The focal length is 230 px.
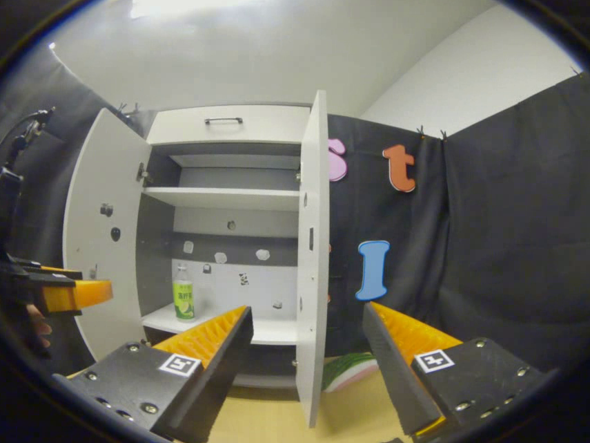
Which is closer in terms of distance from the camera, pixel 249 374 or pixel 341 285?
pixel 249 374

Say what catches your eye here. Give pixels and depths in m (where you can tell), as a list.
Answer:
- bottle (183, 300): 0.592 m
- table (277, 425)

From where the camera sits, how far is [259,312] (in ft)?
2.57

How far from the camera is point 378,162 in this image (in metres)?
0.98

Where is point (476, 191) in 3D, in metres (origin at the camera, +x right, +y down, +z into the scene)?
(0.885, -0.163, 0.805)

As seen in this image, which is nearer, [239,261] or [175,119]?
[175,119]

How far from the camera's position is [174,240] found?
769mm

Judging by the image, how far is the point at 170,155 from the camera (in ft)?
2.08

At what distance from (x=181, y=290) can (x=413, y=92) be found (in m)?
2.16

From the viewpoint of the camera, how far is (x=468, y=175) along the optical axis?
0.85 m

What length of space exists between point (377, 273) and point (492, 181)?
755 mm

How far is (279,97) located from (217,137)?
1982 mm

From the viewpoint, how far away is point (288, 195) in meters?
0.57

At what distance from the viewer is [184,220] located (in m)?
0.78

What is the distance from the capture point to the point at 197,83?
65.51 inches

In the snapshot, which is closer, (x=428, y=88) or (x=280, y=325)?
(x=280, y=325)

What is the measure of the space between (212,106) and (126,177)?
0.36 metres

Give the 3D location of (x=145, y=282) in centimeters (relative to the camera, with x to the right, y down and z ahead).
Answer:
(-46.9, 21.8, 55.7)
